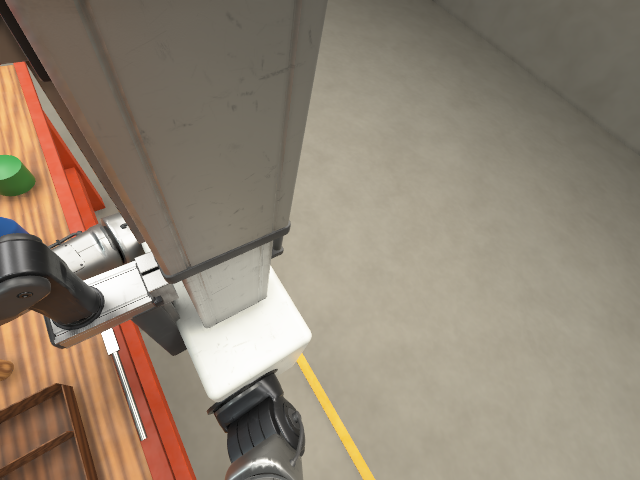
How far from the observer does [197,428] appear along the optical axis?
1.48 meters

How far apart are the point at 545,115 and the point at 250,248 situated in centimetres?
454.0

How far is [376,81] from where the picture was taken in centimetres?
332.1

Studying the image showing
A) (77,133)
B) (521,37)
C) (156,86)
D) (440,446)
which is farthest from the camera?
(521,37)

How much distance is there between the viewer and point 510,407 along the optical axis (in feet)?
5.91

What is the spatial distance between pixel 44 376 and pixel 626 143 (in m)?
5.35

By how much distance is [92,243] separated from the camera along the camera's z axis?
56.4 centimetres

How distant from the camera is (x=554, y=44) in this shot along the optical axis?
12.418 ft

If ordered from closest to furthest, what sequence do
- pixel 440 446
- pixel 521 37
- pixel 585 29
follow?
pixel 440 446 < pixel 585 29 < pixel 521 37

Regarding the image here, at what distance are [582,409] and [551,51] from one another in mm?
4126

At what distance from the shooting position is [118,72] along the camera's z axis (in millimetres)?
126

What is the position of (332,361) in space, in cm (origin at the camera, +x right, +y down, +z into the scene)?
(7.1, 69.3, 174.8)

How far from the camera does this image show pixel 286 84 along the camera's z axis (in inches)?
7.03

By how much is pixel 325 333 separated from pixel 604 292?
89.01 inches

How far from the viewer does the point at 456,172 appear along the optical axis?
2.79m

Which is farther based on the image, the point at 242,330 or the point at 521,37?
the point at 521,37

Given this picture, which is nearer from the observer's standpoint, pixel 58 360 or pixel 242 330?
pixel 242 330

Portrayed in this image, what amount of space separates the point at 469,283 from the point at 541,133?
2.37 m

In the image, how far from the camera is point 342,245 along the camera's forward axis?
2.16 meters

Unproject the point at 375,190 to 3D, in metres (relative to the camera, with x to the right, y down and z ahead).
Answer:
(0.451, -0.402, 2.493)

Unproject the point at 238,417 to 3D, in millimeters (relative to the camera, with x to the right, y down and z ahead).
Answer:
(-134, 292, 505)

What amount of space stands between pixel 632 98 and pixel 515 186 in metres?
2.06
